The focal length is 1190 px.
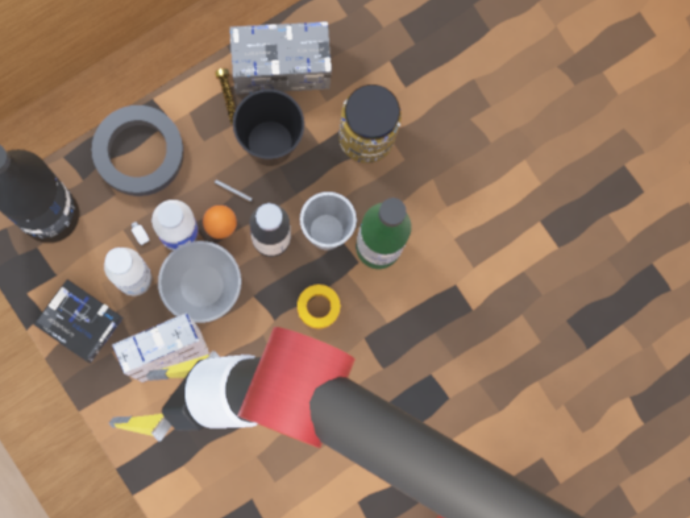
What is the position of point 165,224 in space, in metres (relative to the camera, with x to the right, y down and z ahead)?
(-0.216, -0.041, 1.442)

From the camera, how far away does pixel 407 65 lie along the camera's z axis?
63.18 inches

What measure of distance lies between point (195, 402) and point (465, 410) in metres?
0.450

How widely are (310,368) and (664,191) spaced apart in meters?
0.691

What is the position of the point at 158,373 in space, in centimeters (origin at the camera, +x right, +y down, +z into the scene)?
(-20.9, 12.9, 134.6)

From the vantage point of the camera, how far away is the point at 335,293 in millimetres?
1531

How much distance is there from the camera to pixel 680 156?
160.0 centimetres

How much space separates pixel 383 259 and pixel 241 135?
0.245m

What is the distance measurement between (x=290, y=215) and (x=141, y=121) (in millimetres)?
228

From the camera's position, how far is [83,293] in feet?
4.950

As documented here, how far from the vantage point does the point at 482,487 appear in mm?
1056

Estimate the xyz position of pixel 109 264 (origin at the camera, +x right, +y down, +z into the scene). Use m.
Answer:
(-0.275, 0.006, 1.404)

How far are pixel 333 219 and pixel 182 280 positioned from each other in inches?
8.31

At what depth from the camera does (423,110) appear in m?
1.596

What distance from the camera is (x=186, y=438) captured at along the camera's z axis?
1512 mm

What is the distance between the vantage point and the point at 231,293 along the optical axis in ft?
5.014

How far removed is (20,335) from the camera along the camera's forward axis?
7.239ft
